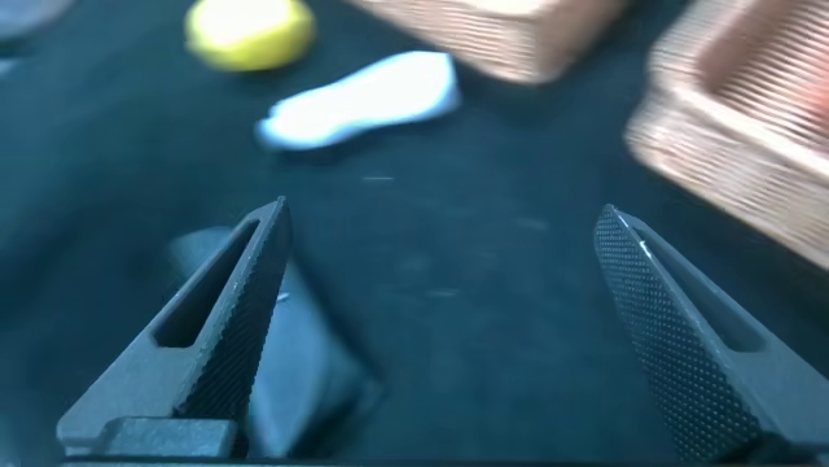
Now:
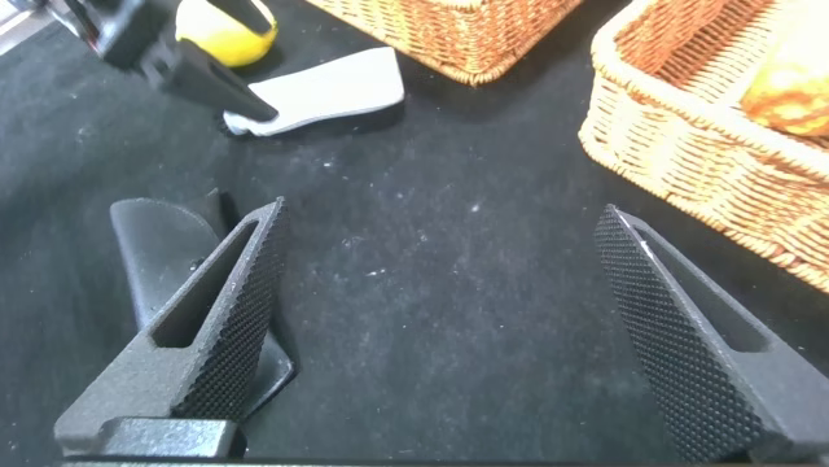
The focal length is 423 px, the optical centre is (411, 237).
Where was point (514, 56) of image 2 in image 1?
[575, 53]
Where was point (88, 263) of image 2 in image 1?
[156, 286]
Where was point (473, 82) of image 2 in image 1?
[532, 84]
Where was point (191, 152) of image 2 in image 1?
[237, 165]
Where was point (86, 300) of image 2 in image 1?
hidden
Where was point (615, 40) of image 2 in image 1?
[703, 64]
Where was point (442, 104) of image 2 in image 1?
[497, 109]
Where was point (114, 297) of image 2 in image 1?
hidden
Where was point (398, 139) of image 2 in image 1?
[453, 151]
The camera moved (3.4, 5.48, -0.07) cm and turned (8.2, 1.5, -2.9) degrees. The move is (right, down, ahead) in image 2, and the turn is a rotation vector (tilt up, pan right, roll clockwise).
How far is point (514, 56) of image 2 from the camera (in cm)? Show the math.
In image 1: (575, 53)
Lens distortion: small
With the camera's turn undone = (575, 53) rotated by (-8.2, -1.5, 2.9) degrees = (562, 130)
Parallax in y = 130 - 56 = 74 px
Pixels from centre = 130 - 237 = -107 px
Depth = (focal length * move down - pixels from centre * move ahead) / parallax = (423 * 5.48 - (-107) * (-0.07)) / 74 = (2318.04 - 7.49) / 74 = 2310.55 / 74 = 31.2 cm
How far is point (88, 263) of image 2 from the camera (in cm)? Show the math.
In image 1: (156, 286)
Lens distortion: small
With the camera's turn undone = (156, 286) rotated by (-8.2, -1.5, 2.9) degrees = (130, 336)
Parallax in y = 336 - 263 = 73 px
Pixels from centre = 336 - 237 = 99 px
Depth = (focal length * move down - pixels from centre * move ahead) / parallax = (423 * 5.48 - 99 * (-0.07)) / 73 = (2318.04 - (-6.93)) / 73 = 2324.97 / 73 = 31.8 cm
